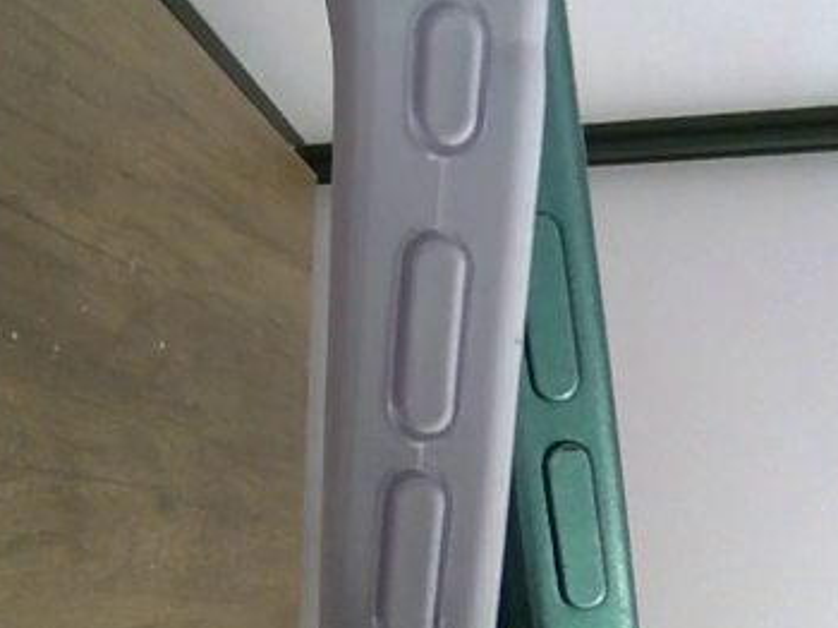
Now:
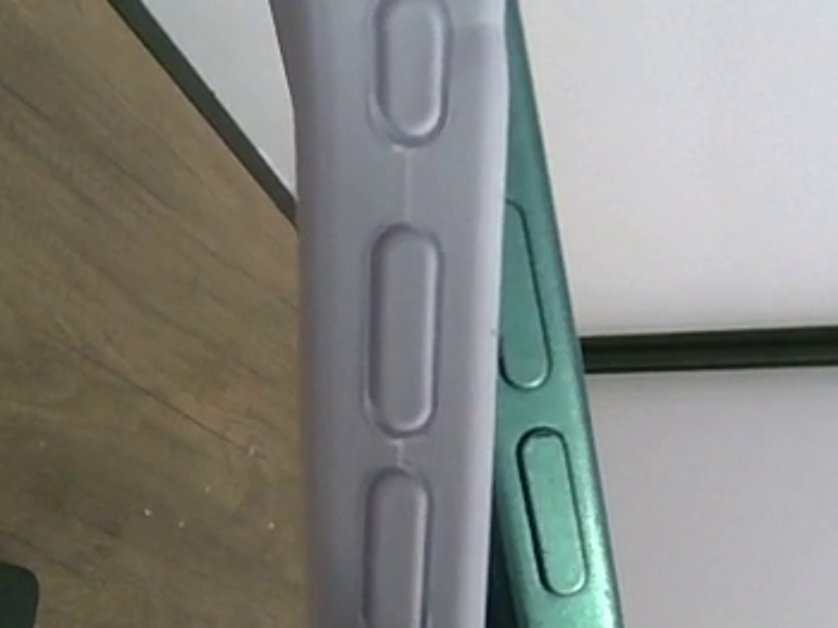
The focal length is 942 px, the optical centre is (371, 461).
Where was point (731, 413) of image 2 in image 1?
[647, 210]
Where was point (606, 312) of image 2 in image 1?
hidden
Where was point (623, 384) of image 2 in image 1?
hidden
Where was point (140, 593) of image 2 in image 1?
[13, 424]
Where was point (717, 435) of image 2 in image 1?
[632, 233]
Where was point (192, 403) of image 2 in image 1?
[57, 212]
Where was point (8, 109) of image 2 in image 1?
out of view
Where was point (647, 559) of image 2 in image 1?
hidden
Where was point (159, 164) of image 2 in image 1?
out of view
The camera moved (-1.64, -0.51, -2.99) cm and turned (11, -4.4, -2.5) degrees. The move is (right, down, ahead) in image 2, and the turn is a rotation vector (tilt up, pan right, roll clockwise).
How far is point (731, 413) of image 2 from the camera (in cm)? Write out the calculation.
Match in image 1: (647, 210)
Lens distortion: small
Corrected for the turn = (647, 210) rotated by (-11, 4.4, 2.5) degrees = (725, 406)
Disparity in y = 406 - 413 = -7 px, too small to triangulate
Depth by eye ≈ 85.2 cm
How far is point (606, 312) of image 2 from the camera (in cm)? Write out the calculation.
Match in image 1: hidden, so can't triangulate
Depth by eye ≈ 83.8 cm
